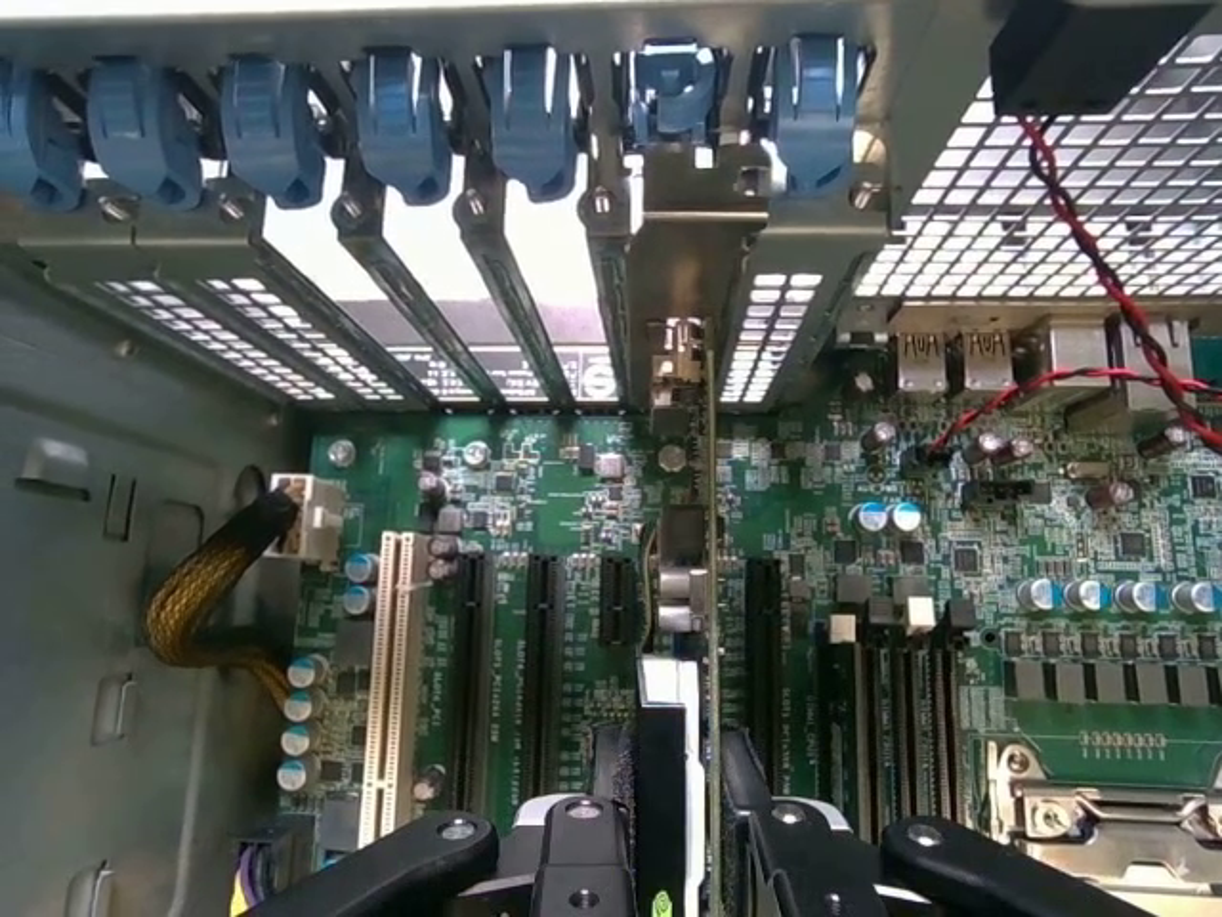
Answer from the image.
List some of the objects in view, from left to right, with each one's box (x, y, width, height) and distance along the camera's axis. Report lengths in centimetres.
blue plastic clip: [88, 59, 114, 151]; 11.0 cm
yellow-black cable bundle: [145, 491, 155, 214]; 15.5 cm
blue plastic clip: [221, 57, 104, 153]; 11.0 cm
green motherboard: [283, 401, 939, 438]; 20.0 cm
blue plastic clip: [353, 50, 100, 154]; 10.8 cm
white PCI slot: [359, 531, 69, 315]; 20.6 cm
black PCIe slot: [449, 556, 46, 256]; 21.3 cm
blue plastic clip: [483, 46, 94, 157]; 10.7 cm
black PCIe slot: [521, 554, 44, 245]; 21.1 cm
black memory slot: [598, 556, 40, 90]; 21.2 cm
blue plastic clip: [630, 46, 88, 101]; 10.9 cm
black memory slot: [745, 558, 40, 235]; 21.0 cm
blue plastic clip: [771, 36, 86, 161]; 10.2 cm
black memory slot: [811, 632, 33, 174]; 20.6 cm
black PCIe slot: [853, 644, 37, 198]; 20.0 cm
black memory slot: [888, 648, 34, 172]; 20.3 cm
black PCIe slot: [926, 648, 36, 173]; 20.3 cm

